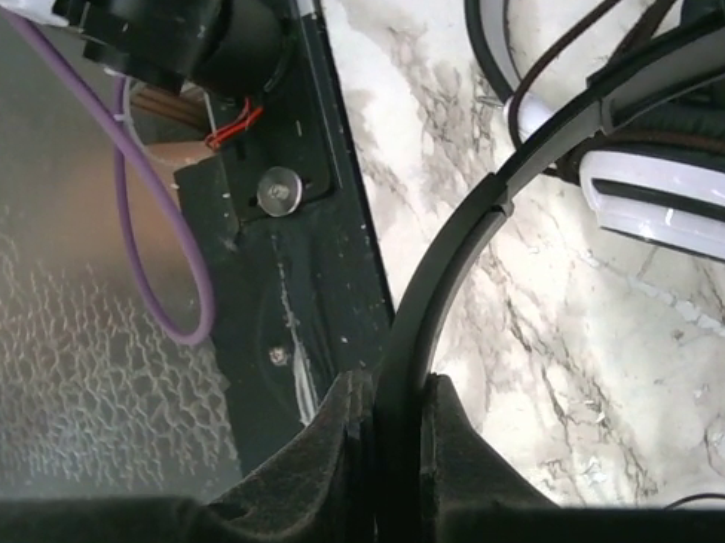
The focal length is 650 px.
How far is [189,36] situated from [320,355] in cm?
18.7

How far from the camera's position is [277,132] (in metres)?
0.402

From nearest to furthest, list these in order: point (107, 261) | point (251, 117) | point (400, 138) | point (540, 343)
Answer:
point (540, 343) → point (400, 138) → point (251, 117) → point (107, 261)

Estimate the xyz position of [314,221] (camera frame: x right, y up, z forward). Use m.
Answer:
(-0.028, 0.030, 0.399)

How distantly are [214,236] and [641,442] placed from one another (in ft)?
0.931

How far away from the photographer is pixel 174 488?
438mm

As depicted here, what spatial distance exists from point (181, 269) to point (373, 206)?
0.141 m

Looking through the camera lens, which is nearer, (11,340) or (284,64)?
(284,64)

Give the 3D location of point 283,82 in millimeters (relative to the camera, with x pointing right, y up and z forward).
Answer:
(-46, 113, 399)

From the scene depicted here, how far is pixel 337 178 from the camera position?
0.393 metres

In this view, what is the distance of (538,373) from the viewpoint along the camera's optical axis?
13.34 inches

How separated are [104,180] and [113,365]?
12.9 centimetres

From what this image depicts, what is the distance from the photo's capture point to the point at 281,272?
15.93 inches

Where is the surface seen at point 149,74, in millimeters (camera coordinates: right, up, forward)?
(-98, 91, 314)

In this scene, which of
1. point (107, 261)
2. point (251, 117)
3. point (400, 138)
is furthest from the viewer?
point (107, 261)

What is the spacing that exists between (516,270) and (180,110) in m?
0.246

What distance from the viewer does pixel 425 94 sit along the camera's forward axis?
0.370m

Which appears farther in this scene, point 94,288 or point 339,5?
point 94,288

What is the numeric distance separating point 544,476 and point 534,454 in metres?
0.013

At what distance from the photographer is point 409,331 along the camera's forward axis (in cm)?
13.0

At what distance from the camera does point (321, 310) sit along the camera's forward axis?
1.295ft

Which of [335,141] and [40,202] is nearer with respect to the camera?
[335,141]

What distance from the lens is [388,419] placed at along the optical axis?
0.376 feet
